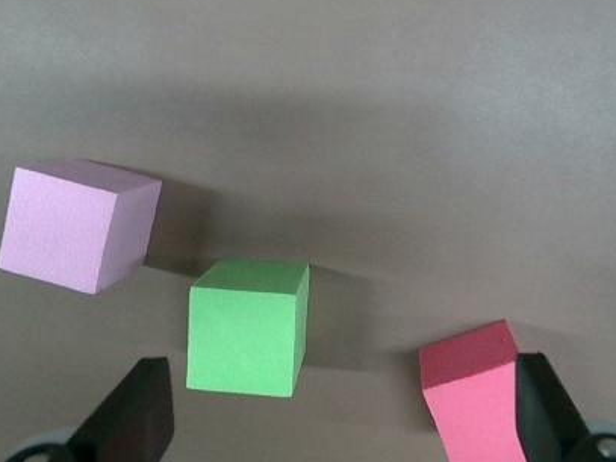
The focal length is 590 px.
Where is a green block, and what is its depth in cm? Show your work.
Position in the image: (247, 305)
Edges: (243, 392), (250, 261)
Apparent size = sqrt((250 - 243)^2 + (392 - 261)^2) = 131 px
True size: about 7.8 cm
Depth = focal length * true size / apparent size = 590 * 7.8 / 131 = 35.1 cm
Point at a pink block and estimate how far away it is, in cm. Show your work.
Position in the image: (79, 214)
Edges: (8, 208), (146, 240)
Apparent size = sqrt((146 - 8)^2 + (240 - 208)^2) = 142 px
True size: about 8.0 cm
Depth = focal length * true size / apparent size = 590 * 8.0 / 142 = 33.2 cm
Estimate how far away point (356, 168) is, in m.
0.375
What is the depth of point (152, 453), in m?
0.137
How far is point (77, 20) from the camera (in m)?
0.378
